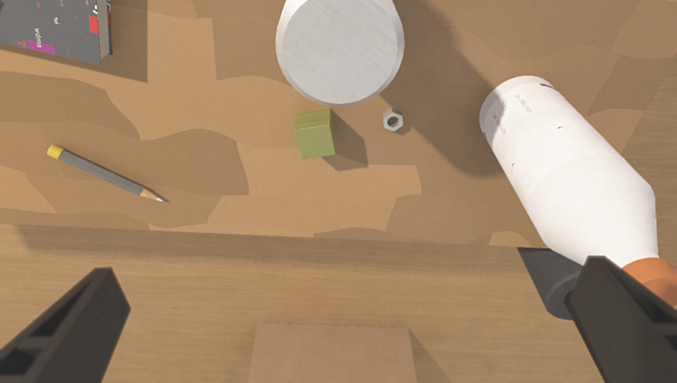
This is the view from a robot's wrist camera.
### Compared with the jaws, is the block at 315,134 on the left or the right?
left

### How far ahead of the fingertips is the block at 315,134, measured along the gripper's pointing direction? A rough figure will do.
approx. 249 millimeters

### Please report the left/right offset of the bottle at 575,182 from the gripper. A rough figure will do.
135 millimeters right

### I need to center on the pencil at 100,171. Shift left or right?
left

### Estimate the distance between the fingertips and the nut at 393,124. A rough figure will do.
approx. 297 millimeters

### whats the distance to the can at 339,49 from the gripper fingers
A rough figure will do.
approx. 155 millimeters

